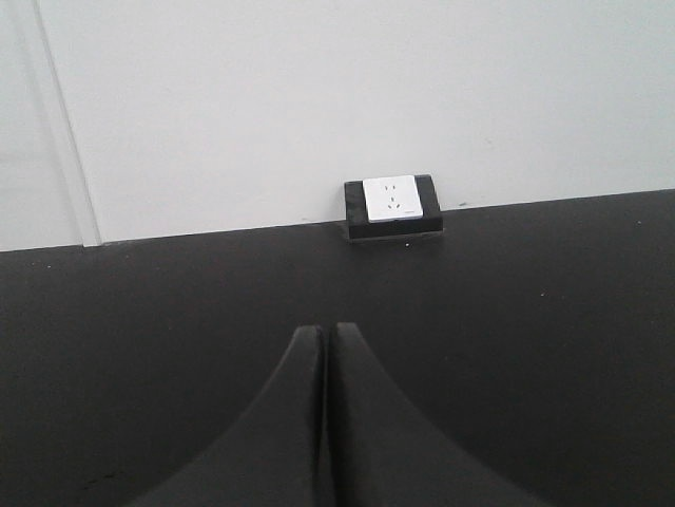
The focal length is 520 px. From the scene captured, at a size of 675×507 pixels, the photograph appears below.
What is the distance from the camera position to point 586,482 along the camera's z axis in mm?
371

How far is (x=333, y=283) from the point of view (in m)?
0.680

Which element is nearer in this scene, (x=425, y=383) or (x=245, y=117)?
(x=425, y=383)

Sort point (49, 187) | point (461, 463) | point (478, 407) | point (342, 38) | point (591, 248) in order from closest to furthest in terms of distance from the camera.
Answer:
point (461, 463) < point (478, 407) < point (591, 248) < point (342, 38) < point (49, 187)

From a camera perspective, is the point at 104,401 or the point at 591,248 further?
the point at 591,248

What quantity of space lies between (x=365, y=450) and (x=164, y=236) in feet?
2.830

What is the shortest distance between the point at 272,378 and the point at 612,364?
490 millimetres

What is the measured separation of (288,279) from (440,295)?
7.94 inches

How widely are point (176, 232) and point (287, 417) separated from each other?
33.18 inches

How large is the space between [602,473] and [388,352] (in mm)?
211

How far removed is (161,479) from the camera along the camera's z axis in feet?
1.332

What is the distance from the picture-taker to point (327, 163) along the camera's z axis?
85.0cm

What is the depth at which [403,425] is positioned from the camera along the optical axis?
0.252 ft

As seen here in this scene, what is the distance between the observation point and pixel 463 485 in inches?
2.40

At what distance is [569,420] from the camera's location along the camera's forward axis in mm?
425

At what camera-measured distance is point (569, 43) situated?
2.601ft

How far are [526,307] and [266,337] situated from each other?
0.958ft

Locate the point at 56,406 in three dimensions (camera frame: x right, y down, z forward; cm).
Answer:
(-25.5, 16.6, 49.7)

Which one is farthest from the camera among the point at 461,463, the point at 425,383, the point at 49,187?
the point at 49,187

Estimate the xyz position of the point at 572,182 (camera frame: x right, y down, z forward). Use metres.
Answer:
(0.411, -0.081, 0.880)

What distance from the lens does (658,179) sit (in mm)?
884

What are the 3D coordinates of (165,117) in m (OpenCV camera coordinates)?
(-0.250, -0.175, 0.811)

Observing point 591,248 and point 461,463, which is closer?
point 461,463
